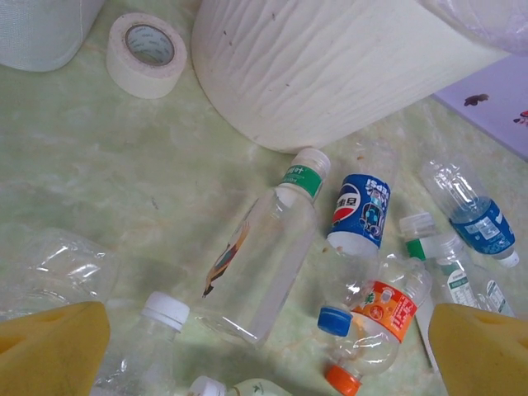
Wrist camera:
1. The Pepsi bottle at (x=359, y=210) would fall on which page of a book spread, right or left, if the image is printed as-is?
Right.
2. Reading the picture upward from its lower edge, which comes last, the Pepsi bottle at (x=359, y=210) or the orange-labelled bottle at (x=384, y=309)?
The Pepsi bottle.
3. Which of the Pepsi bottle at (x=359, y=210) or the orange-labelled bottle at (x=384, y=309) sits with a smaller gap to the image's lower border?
The orange-labelled bottle.
